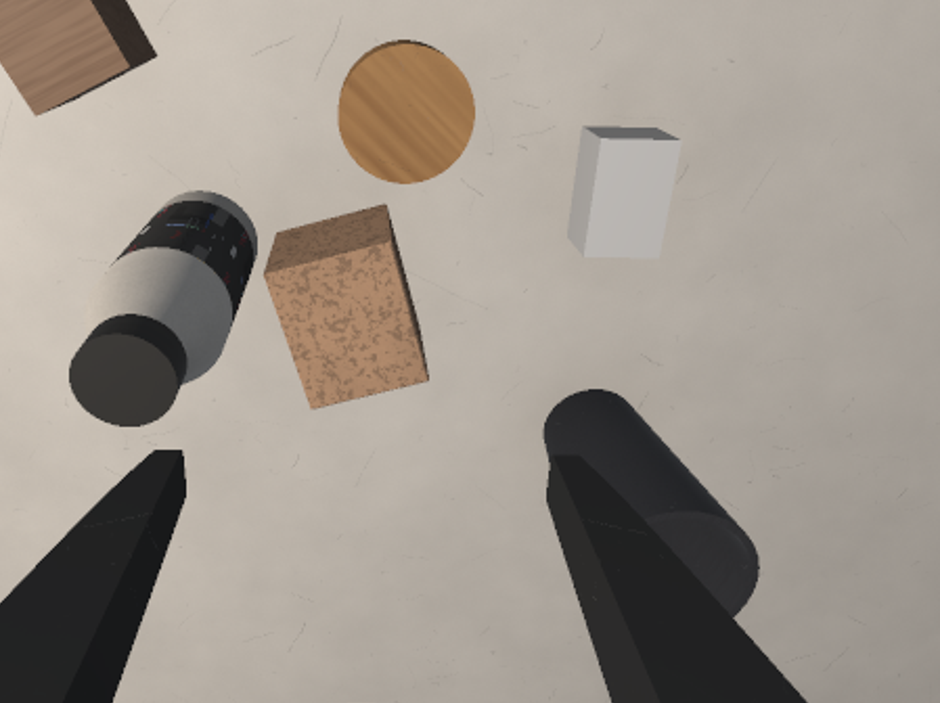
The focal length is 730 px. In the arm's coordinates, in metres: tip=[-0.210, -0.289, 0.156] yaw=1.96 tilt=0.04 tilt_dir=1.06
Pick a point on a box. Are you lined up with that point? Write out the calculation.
Box: pixel (346, 306)
Spot straight below the gripper: (363, 296)
Gap right in the image: about -0.006 m
Gap up in the image: about -0.004 m
Image right, in the arm's axes = (cos(yaw), sin(yaw)) = (cos(1.96), sin(1.96)) = (-0.379, 0.925)
Image up, in the arm's axes = (-sin(yaw), cos(yaw)) = (-0.925, -0.379)
Move = gap right * image right + gap up * image up = -0.006 * (-0.379, 0.925) + (-0.004) * (-0.925, -0.379) = (0.006, -0.004) m
Target = tip + move = (-0.210, -0.289) + (0.006, -0.004) = (-0.204, -0.293) m
Length of the move = sqrt(0.006^2 + (-0.004)^2) = 0.007 m
Lined up (within 0.02 m)? 0.007 < 0.02, so yes
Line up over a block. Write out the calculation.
Block: pixel (622, 191)
Spot straight below the gripper: (363, 296)
Gap right in the image: about 0.101 m
Gap up in the image: about 0.034 m
Image right, in the arm's axes = (cos(yaw), sin(yaw)) = (cos(1.96), sin(1.96)) = (-0.379, 0.925)
Image up, in the arm's axes = (-sin(yaw), cos(yaw)) = (-0.925, -0.379)
Move = gap right * image right + gap up * image up = 0.101 * (-0.379, 0.925) + 0.034 * (-0.925, -0.379) = (-0.070, 0.081) m
Target = tip + move = (-0.210, -0.289) + (-0.070, 0.081) = (-0.280, -0.208) m
Length of the move = sqrt((-0.070)^2 + 0.081^2) = 0.107 m
Lined up before moving (within 0.02 m)? 0.107 >= 0.02, so no
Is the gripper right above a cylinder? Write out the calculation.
Cylinder: pixel (405, 111)
Spot straight below the gripper: (363, 296)
Gap right in the image: about 0.015 m
Gap up in the image: about 0.063 m
Image right, in the arm's axes = (cos(yaw), sin(yaw)) = (cos(1.96), sin(1.96)) = (-0.379, 0.925)
Image up, in the arm's axes = (-sin(yaw), cos(yaw)) = (-0.925, -0.379)
Move = gap right * image right + gap up * image up = 0.015 * (-0.379, 0.925) + 0.063 * (-0.925, -0.379) = (-0.064, -0.010) m
Target = tip + move = (-0.210, -0.289) + (-0.064, -0.010) = (-0.274, -0.299) m
Length of the move = sqrt((-0.064)^2 + (-0.010)^2) = 0.065 m
Lined up (within 0.02 m)? 0.065 >= 0.02, so no
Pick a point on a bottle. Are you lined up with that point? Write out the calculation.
Bottle: pixel (164, 308)
Spot straight below the gripper: (363, 296)
Gap right in the image: about -0.060 m
Gap up in the image: about 0.017 m
Image right, in the arm's axes = (cos(yaw), sin(yaw)) = (cos(1.96), sin(1.96)) = (-0.379, 0.925)
Image up, in the arm's axes = (-sin(yaw), cos(yaw)) = (-0.925, -0.379)
Move = gap right * image right + gap up * image up = -0.060 * (-0.379, 0.925) + 0.017 * (-0.925, -0.379) = (0.007, -0.062) m
Target = tip + move = (-0.210, -0.289) + (0.007, -0.062) = (-0.203, -0.351) m
Length of the move = sqrt(0.007^2 + (-0.062)^2) = 0.062 m
Lined up (within 0.02 m)? 0.062 >= 0.02, so no
